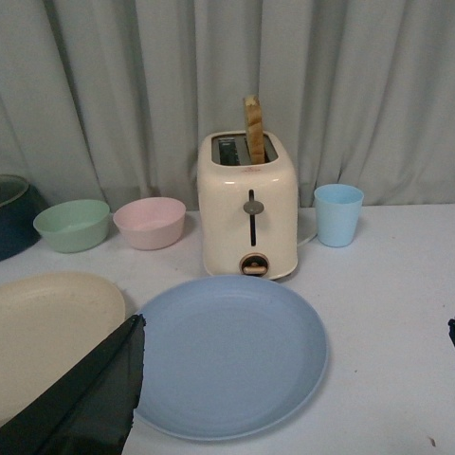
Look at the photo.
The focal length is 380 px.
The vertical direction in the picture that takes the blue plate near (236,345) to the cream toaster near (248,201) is up.
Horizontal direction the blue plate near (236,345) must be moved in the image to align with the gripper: right.
